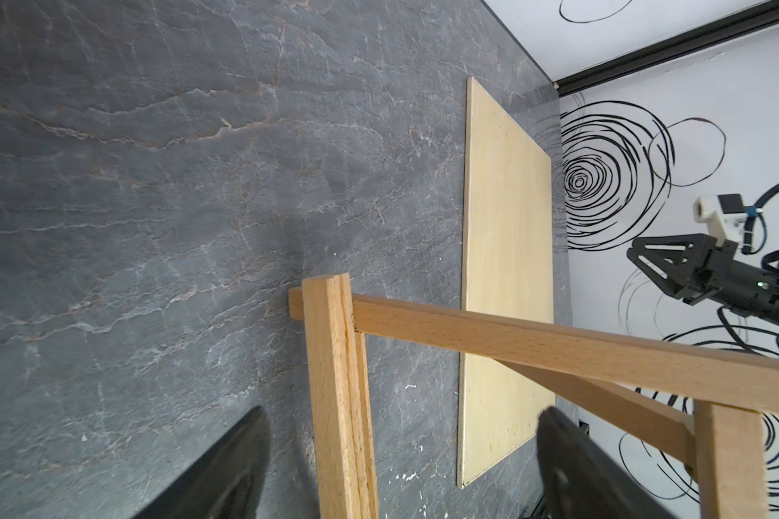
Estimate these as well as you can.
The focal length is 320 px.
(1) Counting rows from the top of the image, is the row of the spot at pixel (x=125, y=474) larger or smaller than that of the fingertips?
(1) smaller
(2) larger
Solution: 2
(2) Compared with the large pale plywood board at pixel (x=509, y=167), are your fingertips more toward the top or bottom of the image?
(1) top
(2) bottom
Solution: 2
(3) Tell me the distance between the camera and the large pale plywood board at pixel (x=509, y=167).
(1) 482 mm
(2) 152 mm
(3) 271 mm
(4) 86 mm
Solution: 1
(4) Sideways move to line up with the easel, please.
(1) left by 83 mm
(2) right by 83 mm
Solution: 2
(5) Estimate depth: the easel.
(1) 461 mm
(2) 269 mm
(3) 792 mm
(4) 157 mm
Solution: 4
